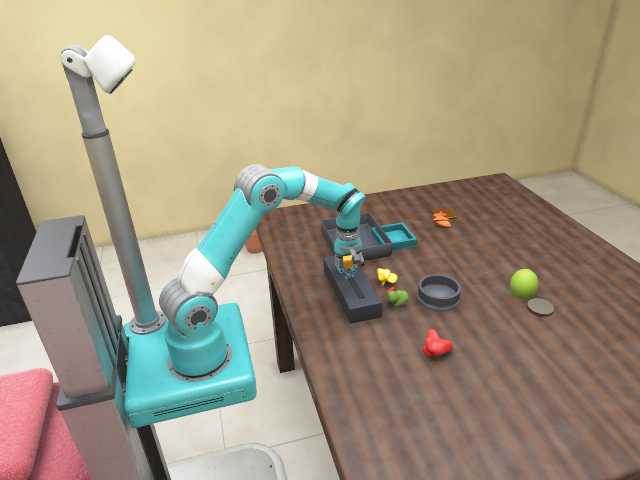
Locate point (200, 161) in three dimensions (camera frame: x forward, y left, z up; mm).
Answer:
(3154, 757, 497)

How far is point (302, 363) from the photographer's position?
1246 mm

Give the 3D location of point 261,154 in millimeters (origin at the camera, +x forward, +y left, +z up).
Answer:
(3241, 381, 556)

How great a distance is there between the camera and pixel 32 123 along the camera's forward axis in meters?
2.785

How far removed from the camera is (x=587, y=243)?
1.643 m

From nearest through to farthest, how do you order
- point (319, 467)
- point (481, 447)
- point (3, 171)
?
point (481, 447) < point (319, 467) < point (3, 171)

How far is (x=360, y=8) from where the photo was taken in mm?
2952

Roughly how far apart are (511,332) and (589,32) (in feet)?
9.994

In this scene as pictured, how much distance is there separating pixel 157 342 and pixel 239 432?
0.948 m

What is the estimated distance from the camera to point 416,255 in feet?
5.296

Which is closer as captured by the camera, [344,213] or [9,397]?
[344,213]

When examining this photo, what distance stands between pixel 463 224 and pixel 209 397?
1.089 meters

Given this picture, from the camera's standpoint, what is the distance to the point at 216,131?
308.6 cm

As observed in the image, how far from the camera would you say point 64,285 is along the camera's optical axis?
862 millimetres

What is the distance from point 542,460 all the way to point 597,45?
345.8cm

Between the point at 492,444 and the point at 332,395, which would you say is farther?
the point at 332,395

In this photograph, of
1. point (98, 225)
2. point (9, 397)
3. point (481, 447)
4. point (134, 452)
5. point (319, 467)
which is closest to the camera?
point (481, 447)

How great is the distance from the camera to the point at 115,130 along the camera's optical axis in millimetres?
2923

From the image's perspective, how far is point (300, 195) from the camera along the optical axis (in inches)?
43.59

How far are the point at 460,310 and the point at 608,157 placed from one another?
2.979 meters

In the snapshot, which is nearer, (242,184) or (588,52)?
(242,184)

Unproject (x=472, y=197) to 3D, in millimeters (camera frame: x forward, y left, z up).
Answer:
(1949, -597, 166)

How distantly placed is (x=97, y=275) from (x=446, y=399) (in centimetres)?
80.5
